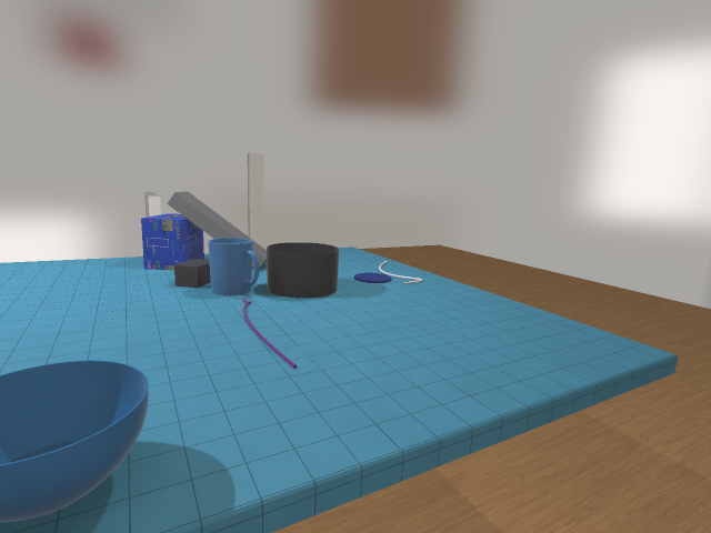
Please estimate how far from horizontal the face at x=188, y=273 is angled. 90 deg
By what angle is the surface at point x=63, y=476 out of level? 77 deg
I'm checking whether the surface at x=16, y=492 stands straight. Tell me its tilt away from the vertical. 13 deg
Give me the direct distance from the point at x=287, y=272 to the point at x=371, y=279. 0.232 metres
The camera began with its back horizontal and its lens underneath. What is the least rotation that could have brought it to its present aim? 78 deg
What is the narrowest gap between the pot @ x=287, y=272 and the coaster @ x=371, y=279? 0.071 metres
